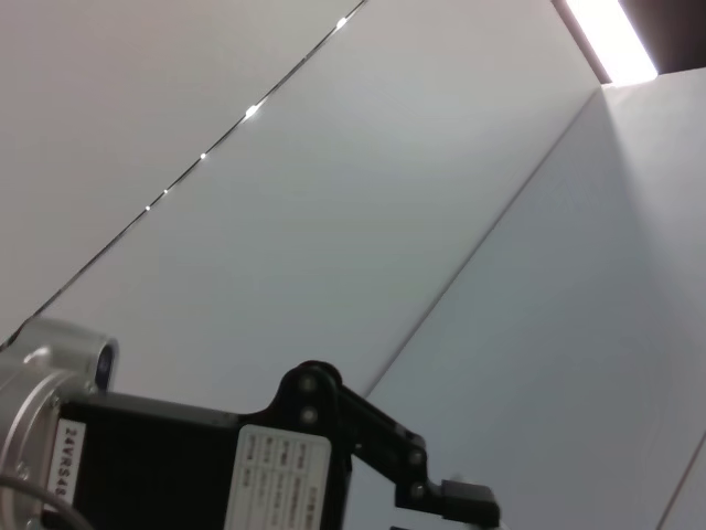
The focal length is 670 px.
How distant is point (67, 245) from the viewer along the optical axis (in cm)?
69.5

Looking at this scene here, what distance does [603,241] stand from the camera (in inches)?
31.14

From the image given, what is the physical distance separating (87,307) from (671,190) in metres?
0.661

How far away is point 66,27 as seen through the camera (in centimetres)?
68.1

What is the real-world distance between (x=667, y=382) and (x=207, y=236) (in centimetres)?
50.0

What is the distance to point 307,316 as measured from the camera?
2.741 feet

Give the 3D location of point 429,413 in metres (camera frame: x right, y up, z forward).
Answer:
(0.081, -0.172, 0.783)

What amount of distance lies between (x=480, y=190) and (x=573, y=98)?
236 mm

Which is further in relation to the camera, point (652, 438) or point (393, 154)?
point (393, 154)

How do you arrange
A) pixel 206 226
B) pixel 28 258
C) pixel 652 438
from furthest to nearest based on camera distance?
pixel 206 226 > pixel 28 258 > pixel 652 438

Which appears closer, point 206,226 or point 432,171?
point 206,226

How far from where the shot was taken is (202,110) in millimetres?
762

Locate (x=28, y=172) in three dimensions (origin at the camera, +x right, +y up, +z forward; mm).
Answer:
(-330, 93, 669)

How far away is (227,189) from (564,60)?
582 mm

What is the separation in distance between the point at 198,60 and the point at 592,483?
594 mm

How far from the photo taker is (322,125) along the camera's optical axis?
0.840 m

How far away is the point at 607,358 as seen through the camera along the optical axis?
66.9 cm

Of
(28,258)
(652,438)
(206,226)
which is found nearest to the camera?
(652,438)

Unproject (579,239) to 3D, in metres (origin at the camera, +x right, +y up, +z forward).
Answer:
(0.269, 0.034, 0.824)

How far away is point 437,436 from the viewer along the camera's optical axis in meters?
0.748

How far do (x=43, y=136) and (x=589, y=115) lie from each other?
0.741 meters

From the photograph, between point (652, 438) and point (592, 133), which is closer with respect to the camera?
point (652, 438)

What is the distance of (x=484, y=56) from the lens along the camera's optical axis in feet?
3.151
